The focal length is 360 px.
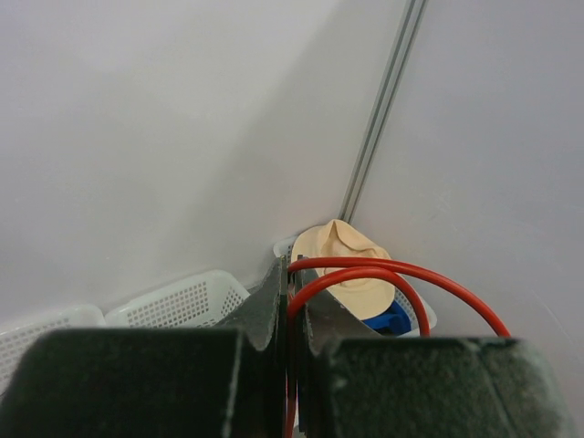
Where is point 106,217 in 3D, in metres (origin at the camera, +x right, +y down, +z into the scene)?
(-0.308, -0.005, 0.573)

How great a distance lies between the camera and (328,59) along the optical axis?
2.141 feet

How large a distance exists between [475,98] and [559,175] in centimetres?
19.6

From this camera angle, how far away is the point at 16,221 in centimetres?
49.4

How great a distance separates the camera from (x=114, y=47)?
0.45 m

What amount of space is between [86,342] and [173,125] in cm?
56.9

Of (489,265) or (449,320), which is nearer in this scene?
(489,265)

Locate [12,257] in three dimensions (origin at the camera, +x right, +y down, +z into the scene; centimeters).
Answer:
(-42.0, 5.5, 52.0)

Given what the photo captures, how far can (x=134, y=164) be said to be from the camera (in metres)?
0.55

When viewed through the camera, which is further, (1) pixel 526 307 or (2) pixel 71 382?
(1) pixel 526 307

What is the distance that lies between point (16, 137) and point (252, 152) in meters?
0.35

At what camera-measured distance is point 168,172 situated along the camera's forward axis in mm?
594

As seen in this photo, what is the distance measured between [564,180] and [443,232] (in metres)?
0.24

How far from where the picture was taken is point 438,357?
32 mm

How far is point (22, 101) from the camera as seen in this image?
42.2 centimetres

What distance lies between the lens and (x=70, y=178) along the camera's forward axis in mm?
505

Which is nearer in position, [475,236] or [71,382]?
[71,382]

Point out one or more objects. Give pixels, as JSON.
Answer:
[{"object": "red cable", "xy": [365, 270]}]
